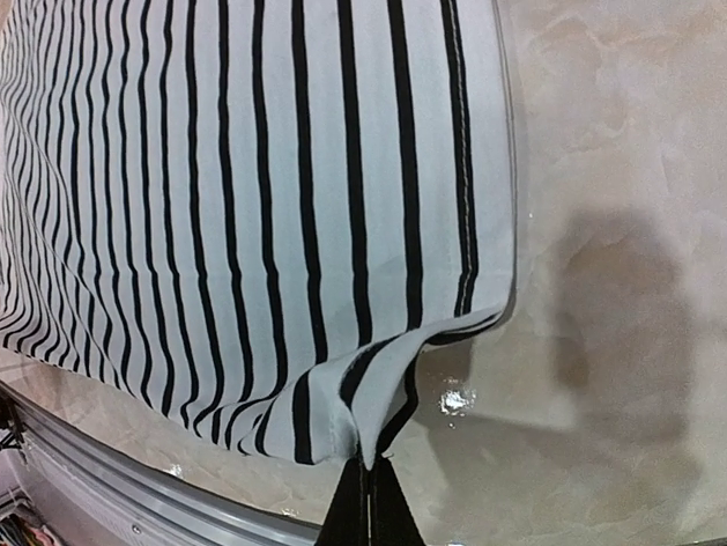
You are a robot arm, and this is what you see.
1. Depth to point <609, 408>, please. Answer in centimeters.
10.9cm
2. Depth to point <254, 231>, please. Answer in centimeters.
14.8cm
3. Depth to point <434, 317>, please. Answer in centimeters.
12.6cm
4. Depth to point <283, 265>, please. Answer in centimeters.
14.5cm
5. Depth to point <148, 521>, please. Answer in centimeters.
24.8cm
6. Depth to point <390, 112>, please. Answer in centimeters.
11.9cm
